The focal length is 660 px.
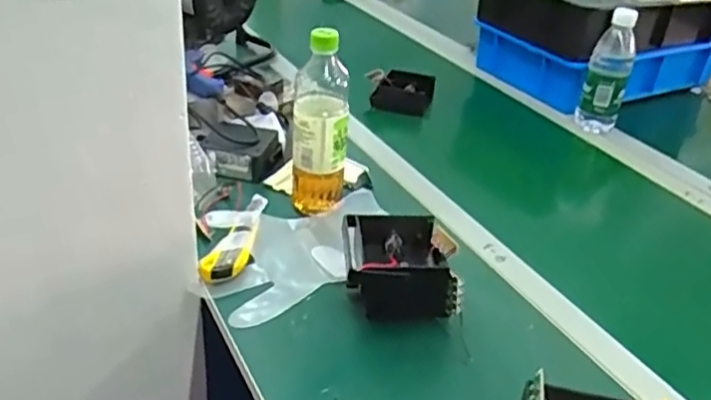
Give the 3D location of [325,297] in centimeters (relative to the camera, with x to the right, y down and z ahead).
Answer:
(-3.1, 10.0, 67.6)

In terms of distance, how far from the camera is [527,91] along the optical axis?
1192 millimetres

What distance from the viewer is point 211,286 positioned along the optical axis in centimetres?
67.5

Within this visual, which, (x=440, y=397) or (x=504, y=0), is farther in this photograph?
(x=504, y=0)

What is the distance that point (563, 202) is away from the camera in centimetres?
117.8

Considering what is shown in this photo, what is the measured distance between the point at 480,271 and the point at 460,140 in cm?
67.5

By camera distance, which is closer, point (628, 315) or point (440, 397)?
point (440, 397)

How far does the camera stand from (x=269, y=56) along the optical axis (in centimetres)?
123.8

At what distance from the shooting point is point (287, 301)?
2.180ft

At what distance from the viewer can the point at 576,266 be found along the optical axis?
4.030ft

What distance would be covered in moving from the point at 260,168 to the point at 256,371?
0.348m

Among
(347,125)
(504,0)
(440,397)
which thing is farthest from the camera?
(504,0)

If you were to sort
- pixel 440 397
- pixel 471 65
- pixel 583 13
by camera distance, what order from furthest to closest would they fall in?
1. pixel 471 65
2. pixel 583 13
3. pixel 440 397

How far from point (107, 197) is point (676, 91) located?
1057 mm

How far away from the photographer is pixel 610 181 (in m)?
1.095

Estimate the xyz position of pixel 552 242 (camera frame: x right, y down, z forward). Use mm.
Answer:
(362, 79, 1225)

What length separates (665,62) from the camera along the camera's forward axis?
1.168m

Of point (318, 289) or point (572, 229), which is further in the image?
point (572, 229)

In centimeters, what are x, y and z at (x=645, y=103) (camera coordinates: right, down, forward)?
(53.5, -17.8, 124.3)

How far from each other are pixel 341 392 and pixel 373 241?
6.69 inches

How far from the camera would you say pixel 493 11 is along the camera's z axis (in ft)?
3.918

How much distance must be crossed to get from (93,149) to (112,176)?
1.48 inches

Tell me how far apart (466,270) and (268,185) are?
295 mm
